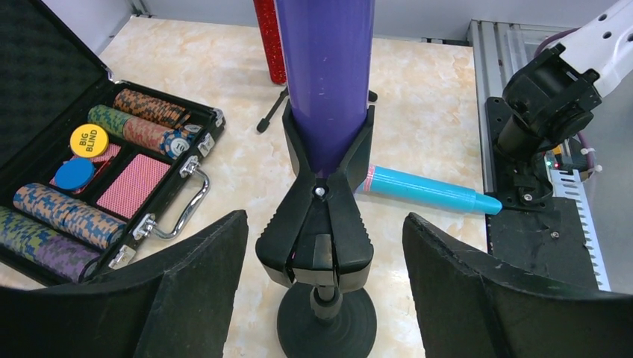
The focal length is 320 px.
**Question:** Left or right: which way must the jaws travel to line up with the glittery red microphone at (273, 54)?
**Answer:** left

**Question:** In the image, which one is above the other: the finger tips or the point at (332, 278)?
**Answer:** the finger tips

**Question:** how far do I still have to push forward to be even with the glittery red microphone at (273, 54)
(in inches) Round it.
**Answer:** approx. 16 in

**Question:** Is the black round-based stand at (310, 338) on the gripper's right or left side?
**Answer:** left

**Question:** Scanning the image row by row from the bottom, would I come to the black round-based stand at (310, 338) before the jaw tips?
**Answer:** yes

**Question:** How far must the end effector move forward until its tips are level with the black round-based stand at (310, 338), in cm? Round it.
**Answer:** approx. 1 cm

